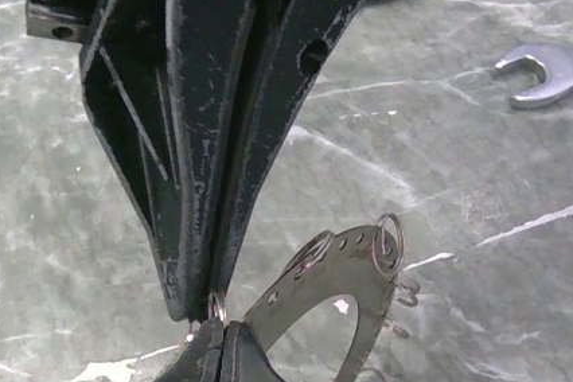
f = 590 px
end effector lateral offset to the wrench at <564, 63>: right by 18.0 centimetres
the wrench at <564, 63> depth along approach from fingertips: 21.4 centimetres
